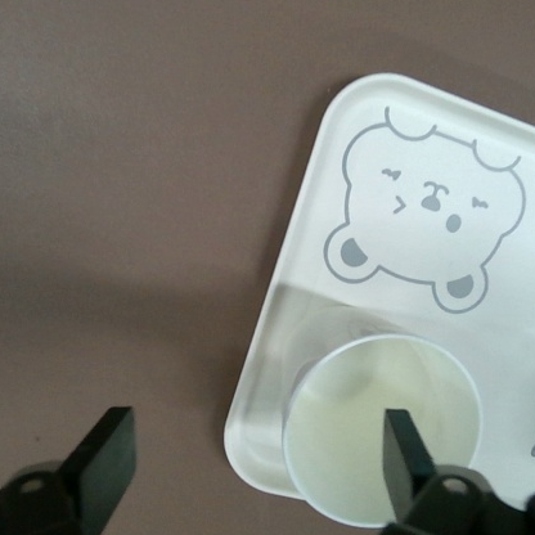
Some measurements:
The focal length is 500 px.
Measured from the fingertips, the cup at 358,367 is 107 mm away.
